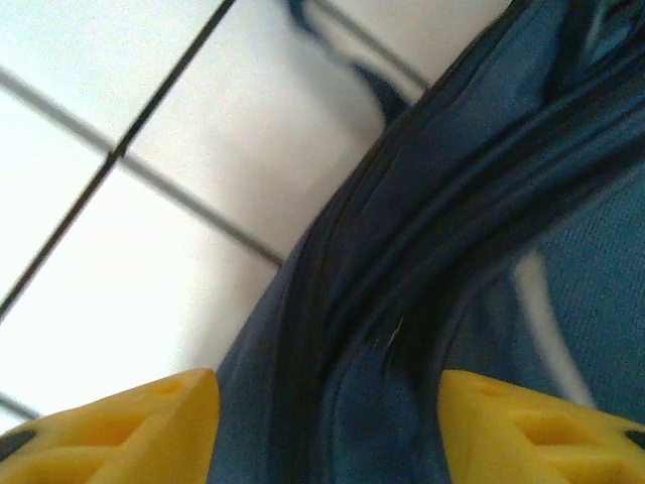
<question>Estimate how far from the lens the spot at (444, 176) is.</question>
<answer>15.7 centimetres</answer>
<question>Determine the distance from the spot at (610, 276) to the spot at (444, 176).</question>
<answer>9.9 centimetres</answer>
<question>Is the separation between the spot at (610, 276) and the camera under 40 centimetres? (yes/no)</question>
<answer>yes</answer>
